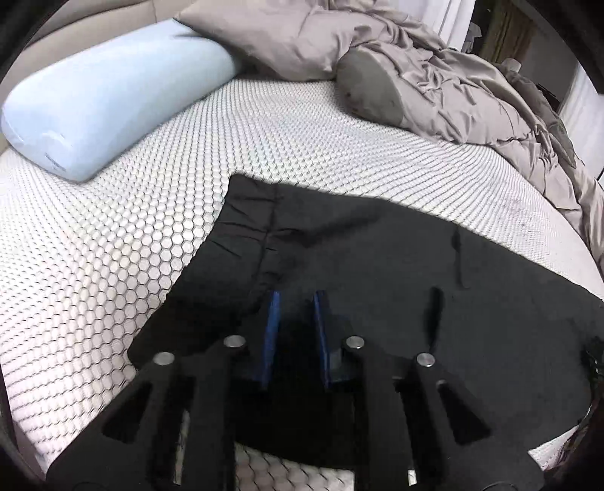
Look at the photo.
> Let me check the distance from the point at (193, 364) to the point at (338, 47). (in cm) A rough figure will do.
62 cm
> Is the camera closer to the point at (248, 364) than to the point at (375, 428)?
no
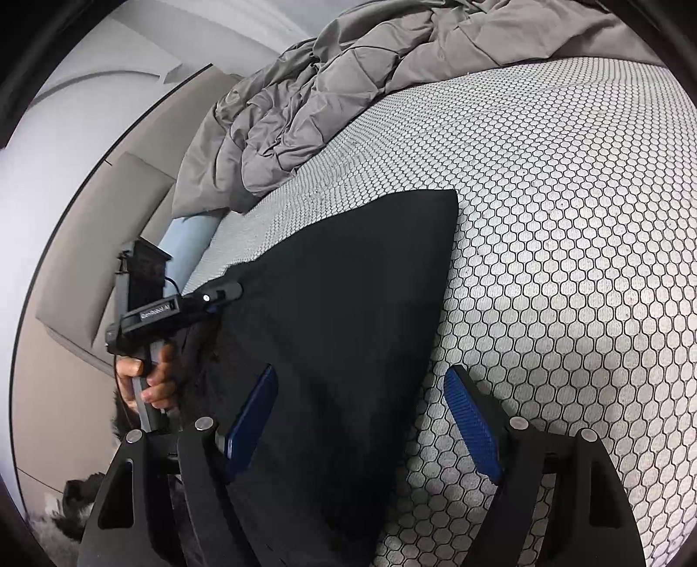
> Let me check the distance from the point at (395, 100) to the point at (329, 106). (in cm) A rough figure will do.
15 cm
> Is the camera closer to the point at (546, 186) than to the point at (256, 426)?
no
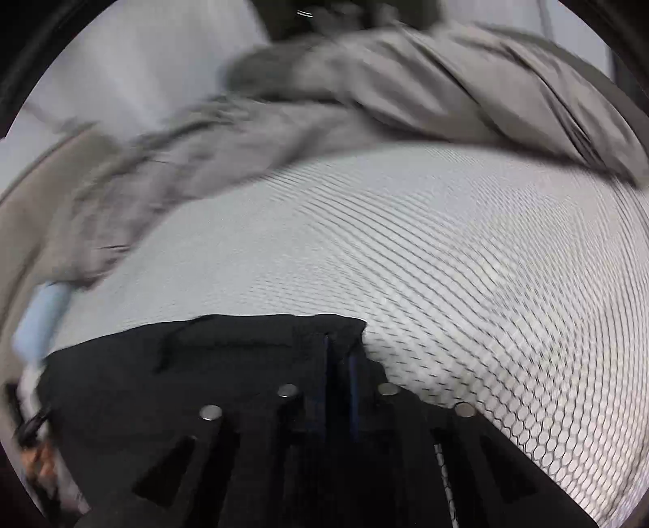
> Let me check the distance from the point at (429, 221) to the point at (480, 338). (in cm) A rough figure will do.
14 cm
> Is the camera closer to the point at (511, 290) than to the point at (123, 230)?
yes
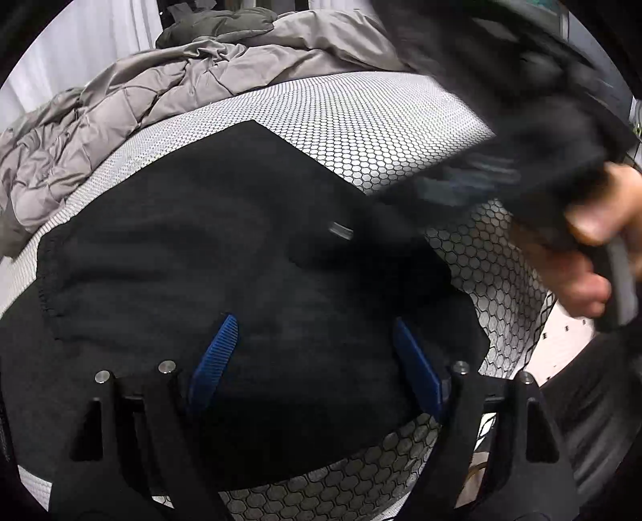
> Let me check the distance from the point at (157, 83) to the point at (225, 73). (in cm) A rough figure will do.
20 cm
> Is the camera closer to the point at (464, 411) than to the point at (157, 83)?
yes
